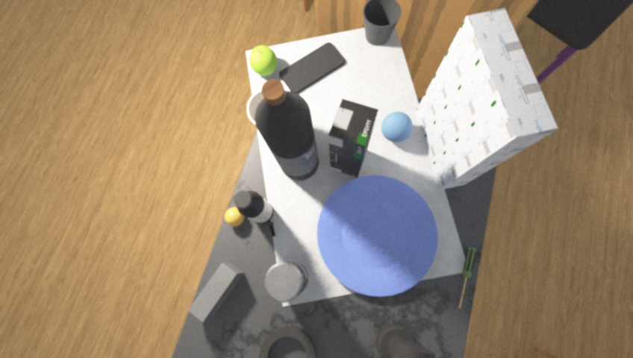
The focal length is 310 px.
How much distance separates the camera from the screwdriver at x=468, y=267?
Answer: Estimated at 612 mm.
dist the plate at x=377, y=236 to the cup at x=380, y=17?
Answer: approx 527 mm
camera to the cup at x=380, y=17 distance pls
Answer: Approximately 761 mm.
